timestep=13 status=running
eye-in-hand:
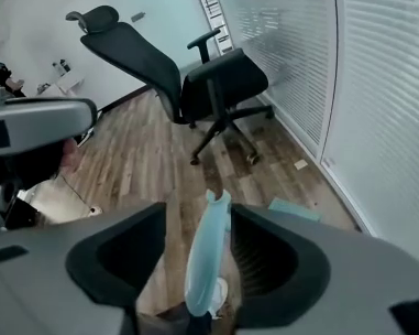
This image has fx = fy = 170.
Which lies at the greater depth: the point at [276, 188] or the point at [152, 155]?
the point at [152, 155]

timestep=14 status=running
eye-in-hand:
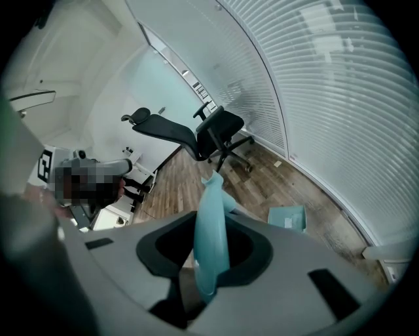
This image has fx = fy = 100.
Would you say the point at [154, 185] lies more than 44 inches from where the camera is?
yes

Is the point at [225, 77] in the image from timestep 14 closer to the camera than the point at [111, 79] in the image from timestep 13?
yes

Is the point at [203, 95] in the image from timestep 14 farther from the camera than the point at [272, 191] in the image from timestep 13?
yes

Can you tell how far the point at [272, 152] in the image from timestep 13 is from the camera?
39.2 inches

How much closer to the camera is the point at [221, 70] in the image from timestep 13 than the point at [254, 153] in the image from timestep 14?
19.3 inches

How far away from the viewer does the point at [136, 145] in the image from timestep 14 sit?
86.2 inches

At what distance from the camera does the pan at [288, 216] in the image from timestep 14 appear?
20.0 inches

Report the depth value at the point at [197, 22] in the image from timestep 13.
64.0 inches

